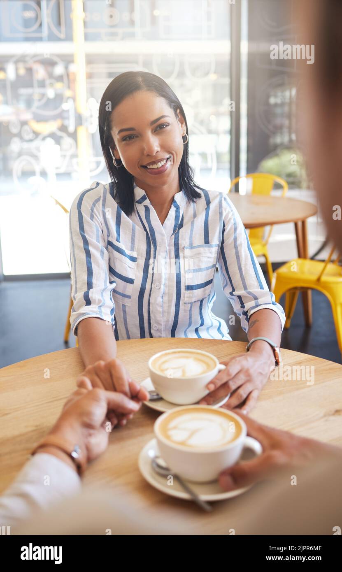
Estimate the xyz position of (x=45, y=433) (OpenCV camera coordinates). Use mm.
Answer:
(-201, 238, 829)

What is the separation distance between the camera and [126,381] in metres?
0.87

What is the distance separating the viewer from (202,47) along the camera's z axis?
13.7 feet

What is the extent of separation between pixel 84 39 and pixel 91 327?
3.45 m

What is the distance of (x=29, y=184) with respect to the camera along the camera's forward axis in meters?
4.19

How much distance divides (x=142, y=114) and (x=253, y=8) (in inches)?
131

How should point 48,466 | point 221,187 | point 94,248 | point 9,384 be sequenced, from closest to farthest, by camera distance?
1. point 48,466
2. point 9,384
3. point 94,248
4. point 221,187

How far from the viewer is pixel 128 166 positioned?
4.79 ft

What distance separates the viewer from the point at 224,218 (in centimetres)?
145

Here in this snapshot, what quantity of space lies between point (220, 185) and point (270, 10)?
4.70ft

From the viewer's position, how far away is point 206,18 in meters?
4.12

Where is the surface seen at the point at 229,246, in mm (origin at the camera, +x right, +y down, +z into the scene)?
(162, -109, 1430)

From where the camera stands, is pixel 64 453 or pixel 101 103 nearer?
pixel 64 453

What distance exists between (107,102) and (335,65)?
1.17 metres

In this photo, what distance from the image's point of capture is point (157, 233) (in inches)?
56.4

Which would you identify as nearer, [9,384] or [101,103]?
[9,384]

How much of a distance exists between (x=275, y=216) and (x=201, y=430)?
7.91ft

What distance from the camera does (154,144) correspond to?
1415 millimetres

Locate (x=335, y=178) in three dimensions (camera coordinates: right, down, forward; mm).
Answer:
(129, -84, 403)

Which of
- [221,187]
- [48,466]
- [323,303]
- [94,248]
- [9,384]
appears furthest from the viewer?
[221,187]

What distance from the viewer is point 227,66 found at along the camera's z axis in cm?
428

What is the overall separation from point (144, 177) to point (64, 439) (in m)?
0.92
